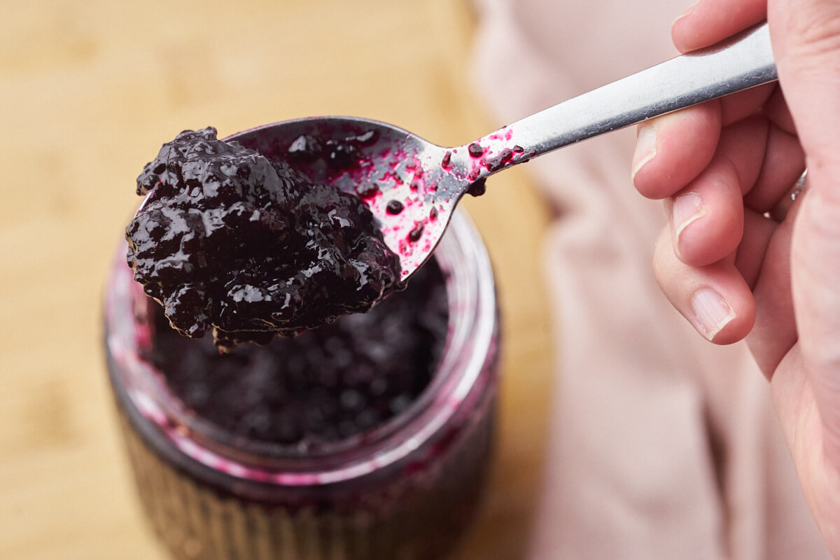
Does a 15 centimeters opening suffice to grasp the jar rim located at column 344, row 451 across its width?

yes

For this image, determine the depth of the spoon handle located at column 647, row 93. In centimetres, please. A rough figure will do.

25 centimeters

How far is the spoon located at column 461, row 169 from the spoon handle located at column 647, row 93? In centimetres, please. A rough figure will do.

4 centimeters

